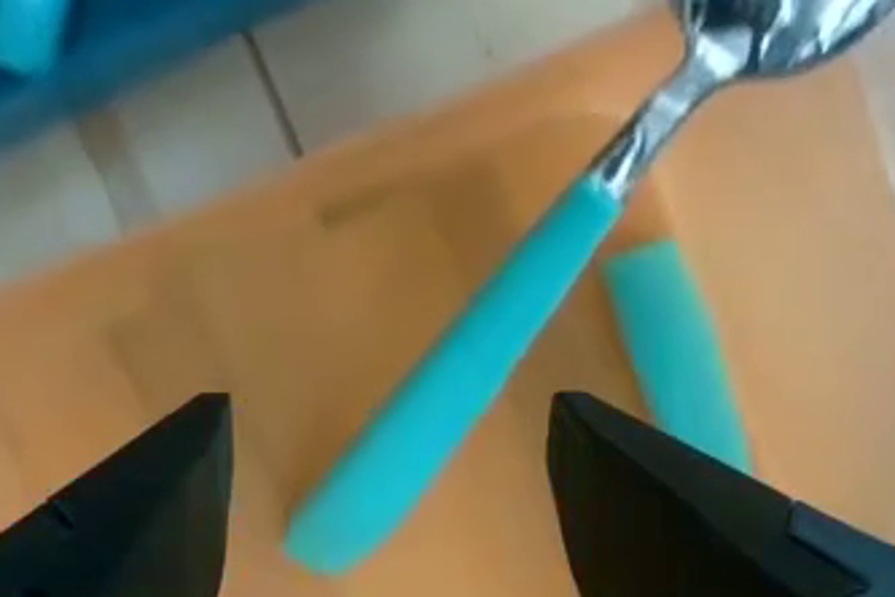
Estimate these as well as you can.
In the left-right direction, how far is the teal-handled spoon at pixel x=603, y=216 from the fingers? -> Just about 38 mm right.
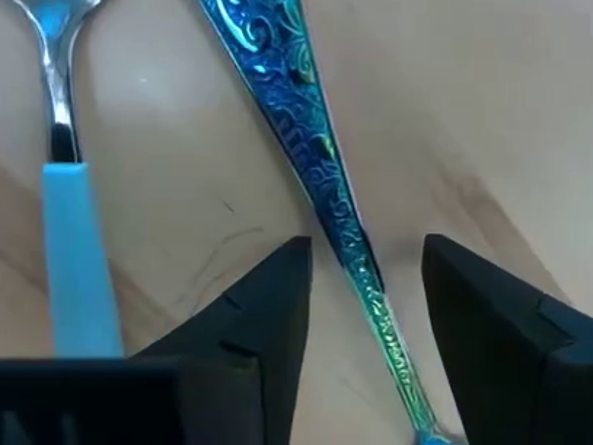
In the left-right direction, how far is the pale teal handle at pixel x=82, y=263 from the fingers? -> Just about 60 mm left.
